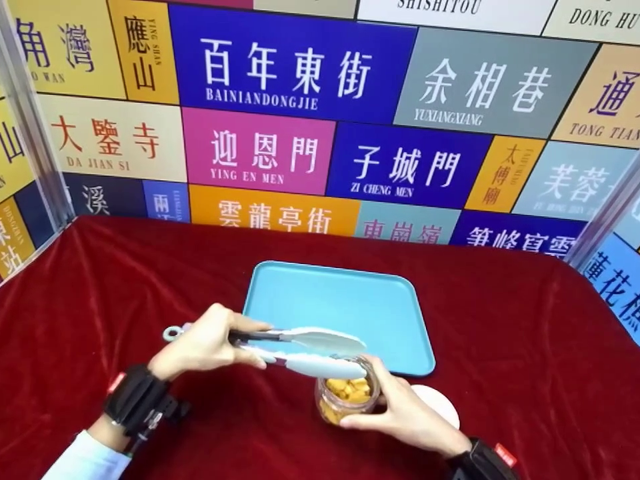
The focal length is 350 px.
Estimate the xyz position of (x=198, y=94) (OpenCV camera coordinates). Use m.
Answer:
(-0.225, -0.269, 0.638)

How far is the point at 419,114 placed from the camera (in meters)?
0.680

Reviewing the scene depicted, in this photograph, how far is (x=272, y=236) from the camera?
0.775 m

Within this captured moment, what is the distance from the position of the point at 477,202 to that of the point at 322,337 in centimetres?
52.6

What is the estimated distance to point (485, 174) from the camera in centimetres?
75.7

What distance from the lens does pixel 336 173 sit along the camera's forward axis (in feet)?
2.443

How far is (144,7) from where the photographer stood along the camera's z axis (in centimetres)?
55.1

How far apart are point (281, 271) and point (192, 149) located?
31.3 cm

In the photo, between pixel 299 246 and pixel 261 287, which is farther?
pixel 299 246

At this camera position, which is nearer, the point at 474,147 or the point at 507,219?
the point at 474,147

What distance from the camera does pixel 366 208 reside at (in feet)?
2.627

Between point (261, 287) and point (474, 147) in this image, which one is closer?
point (261, 287)

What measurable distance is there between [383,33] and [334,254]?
40.2cm

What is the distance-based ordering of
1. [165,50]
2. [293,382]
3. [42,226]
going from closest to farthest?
1. [293,382]
2. [165,50]
3. [42,226]

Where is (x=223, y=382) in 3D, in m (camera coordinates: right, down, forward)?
(-0.132, 0.194, 0.466)

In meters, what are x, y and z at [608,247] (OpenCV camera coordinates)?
(0.608, 0.016, 0.807)

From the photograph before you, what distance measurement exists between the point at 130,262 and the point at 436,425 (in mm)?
560

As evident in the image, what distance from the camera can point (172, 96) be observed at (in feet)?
2.088

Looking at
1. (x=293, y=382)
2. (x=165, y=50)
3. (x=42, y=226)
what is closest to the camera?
(x=293, y=382)

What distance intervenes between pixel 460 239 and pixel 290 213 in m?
0.396

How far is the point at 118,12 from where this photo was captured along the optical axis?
55.3 cm

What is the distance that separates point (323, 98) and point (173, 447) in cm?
59.3

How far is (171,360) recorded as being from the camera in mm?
348
